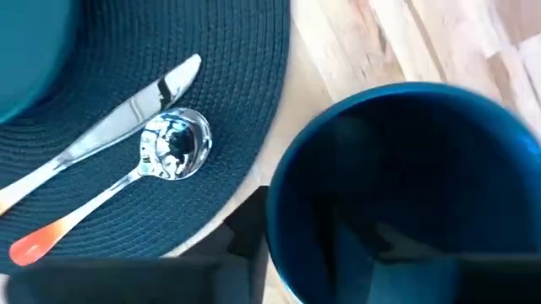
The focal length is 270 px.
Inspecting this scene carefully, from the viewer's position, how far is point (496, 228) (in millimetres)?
105

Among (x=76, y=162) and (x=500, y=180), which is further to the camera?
(x=76, y=162)

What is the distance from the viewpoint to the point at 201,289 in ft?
0.12

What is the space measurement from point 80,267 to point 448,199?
0.14 meters

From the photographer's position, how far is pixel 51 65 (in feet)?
0.60

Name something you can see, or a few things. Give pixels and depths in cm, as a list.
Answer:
- spoon (173, 152): 15.8 cm

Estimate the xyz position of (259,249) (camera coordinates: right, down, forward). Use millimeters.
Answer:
(-2, 25, 70)

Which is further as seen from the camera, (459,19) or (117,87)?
(117,87)

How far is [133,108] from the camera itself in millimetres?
185

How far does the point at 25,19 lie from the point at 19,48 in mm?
19

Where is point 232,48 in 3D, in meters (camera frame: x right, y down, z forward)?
(-0.023, -0.066, 0.174)

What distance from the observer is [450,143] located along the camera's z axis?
0.12 metres

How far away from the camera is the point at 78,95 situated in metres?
0.19

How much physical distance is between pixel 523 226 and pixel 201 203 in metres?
0.17

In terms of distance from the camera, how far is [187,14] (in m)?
0.17

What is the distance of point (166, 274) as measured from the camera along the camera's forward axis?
3.5cm

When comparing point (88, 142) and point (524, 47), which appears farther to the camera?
point (88, 142)

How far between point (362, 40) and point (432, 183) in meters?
0.09
